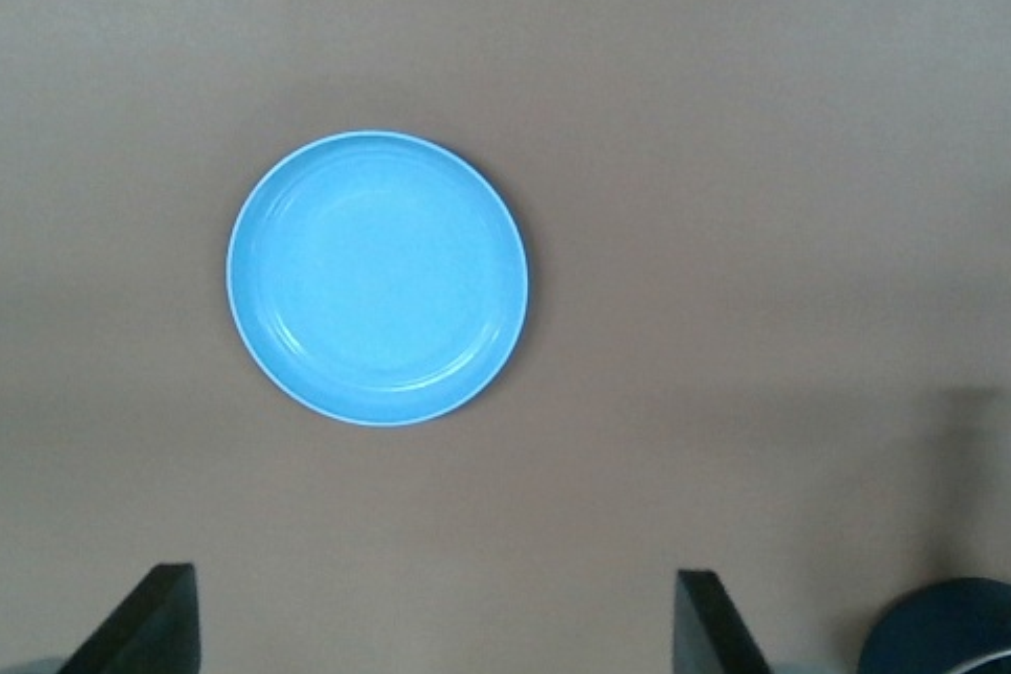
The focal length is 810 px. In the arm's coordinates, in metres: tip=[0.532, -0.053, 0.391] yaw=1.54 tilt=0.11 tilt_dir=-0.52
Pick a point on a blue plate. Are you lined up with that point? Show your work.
Blue plate: pixel (377, 277)
Spot straight below the gripper: (503, 264)
Offset right in the image: about -0.086 m
Offset up in the image: about -0.011 m
Image right, in the arm's axes = (cos(yaw), sin(yaw)) = (cos(1.54), sin(1.54)) = (0.031, 1.000)
Image up, in the arm's axes = (-sin(yaw), cos(yaw)) = (-1.000, 0.031)
Move = offset right * image right + offset up * image up = -0.086 * (0.031, 1.000) + (-0.011) * (-1.000, 0.031) = (0.008, -0.086) m
Target = tip + move = (0.532, -0.053) + (0.008, -0.086) = (0.540, -0.139) m
Length of the move = sqrt(0.008^2 + (-0.086)^2) = 0.086 m
Lined up (within 0.02 m)? 0.086 >= 0.02, so no
